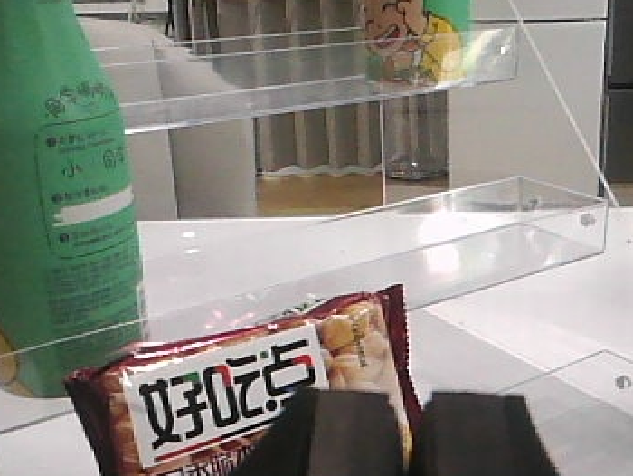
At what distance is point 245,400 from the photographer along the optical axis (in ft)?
1.140

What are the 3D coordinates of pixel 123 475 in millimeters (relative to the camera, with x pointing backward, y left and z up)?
(-330, 69, -86)

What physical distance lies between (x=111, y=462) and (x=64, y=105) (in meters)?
0.131

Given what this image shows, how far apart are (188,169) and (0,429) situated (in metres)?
1.374

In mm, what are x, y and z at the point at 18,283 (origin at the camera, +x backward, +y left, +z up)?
(-353, 112, -17)

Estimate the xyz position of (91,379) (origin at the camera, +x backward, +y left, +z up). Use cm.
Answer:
(-33.2, 8.1, -5.1)

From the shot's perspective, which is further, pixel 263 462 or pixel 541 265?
pixel 541 265

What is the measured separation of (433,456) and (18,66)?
28.4 cm

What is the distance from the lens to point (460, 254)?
0.457 metres

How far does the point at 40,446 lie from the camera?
0.536 meters

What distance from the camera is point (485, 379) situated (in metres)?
0.575

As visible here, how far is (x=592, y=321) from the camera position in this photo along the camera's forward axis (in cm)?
64.7

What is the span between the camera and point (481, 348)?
618 millimetres

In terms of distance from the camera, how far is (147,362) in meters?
0.335

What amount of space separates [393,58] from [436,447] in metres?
0.427

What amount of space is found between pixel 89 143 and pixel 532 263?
0.808 feet

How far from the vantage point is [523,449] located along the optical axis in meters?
0.098

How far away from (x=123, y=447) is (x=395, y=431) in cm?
24.4

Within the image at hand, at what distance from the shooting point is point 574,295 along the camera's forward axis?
0.699m
